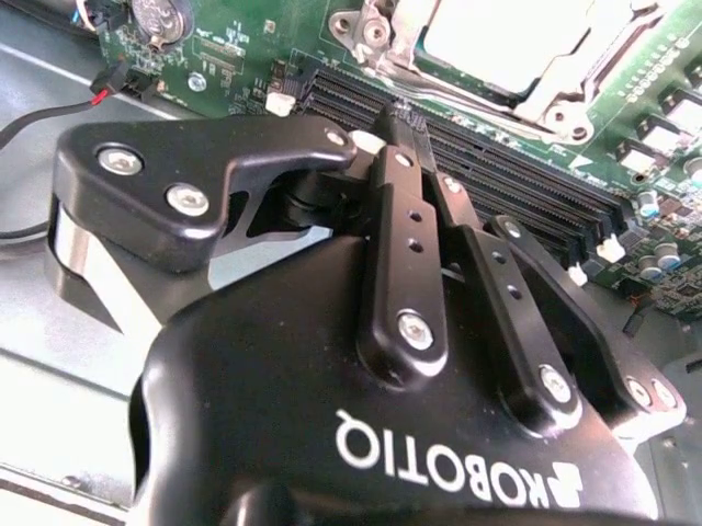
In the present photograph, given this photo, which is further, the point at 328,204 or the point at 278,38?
the point at 278,38

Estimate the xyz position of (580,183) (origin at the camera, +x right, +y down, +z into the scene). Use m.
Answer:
(0.091, -0.031, 0.172)

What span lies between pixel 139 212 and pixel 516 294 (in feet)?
0.218

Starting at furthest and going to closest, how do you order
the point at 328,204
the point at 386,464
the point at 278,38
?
the point at 278,38 > the point at 328,204 > the point at 386,464

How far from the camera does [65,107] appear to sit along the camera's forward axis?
0.536 feet

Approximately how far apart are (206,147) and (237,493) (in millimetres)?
59

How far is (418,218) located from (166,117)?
15.1 cm

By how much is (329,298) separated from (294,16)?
0.128 meters

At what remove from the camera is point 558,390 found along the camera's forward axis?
65 millimetres

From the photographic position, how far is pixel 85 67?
19.2 cm

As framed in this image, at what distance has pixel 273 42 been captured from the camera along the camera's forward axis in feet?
0.533

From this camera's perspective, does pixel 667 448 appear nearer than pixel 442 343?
No

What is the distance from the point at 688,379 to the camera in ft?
0.581

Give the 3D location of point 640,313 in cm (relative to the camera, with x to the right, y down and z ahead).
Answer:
(12.8, 2.3, 19.0)

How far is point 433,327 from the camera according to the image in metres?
0.065

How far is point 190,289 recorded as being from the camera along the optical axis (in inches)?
2.67

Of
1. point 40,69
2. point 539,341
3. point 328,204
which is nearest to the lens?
point 539,341

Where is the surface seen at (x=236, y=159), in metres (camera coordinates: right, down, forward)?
(-0.021, -0.019, 0.082)

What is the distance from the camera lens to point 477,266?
85mm

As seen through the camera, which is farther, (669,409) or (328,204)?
(328,204)

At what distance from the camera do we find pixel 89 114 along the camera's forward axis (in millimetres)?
180

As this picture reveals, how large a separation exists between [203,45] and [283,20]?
3.7 centimetres

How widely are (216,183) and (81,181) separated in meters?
0.020
